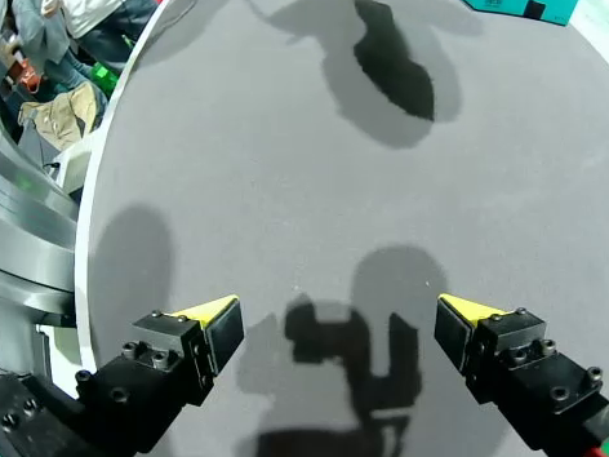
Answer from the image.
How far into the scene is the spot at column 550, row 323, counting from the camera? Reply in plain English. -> The photo places the spot at column 550, row 323 at a depth of 15.4 cm.
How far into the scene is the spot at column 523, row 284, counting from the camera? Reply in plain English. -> The photo places the spot at column 523, row 284 at a depth of 17.1 cm.
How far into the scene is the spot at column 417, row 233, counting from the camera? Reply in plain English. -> The photo places the spot at column 417, row 233 at a depth of 20.3 cm.
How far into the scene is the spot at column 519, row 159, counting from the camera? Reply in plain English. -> The photo places the spot at column 519, row 159 at a depth of 20.2 cm.
